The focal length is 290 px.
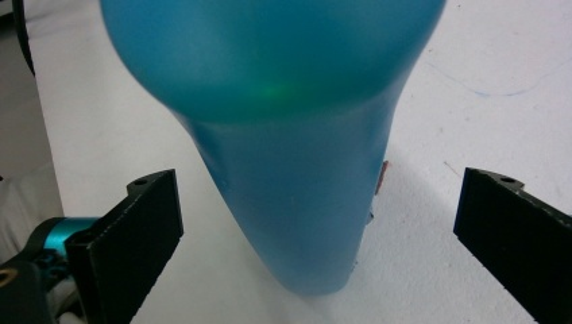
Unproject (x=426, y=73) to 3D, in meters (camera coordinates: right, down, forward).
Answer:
(0.115, -0.072, 0.238)

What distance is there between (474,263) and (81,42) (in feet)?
1.35

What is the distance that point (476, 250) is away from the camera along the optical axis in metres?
0.09

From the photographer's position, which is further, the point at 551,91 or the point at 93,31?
the point at 93,31

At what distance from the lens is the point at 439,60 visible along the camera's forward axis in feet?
0.80

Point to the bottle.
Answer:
(290,168)

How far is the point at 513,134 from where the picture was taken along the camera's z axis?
20.1 cm

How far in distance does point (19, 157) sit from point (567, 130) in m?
1.52

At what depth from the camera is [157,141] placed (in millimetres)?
234

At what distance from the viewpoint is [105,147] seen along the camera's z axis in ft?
0.78

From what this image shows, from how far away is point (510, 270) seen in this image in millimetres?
75

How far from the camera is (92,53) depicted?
0.31 meters

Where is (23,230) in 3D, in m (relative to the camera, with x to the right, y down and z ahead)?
(-0.308, 0.081, 0.342)

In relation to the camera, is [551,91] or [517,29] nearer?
[551,91]

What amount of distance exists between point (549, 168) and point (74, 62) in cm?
41.8

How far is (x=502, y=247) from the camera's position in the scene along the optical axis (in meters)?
0.08

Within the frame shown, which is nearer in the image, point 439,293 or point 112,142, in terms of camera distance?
point 439,293

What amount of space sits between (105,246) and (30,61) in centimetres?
39.2
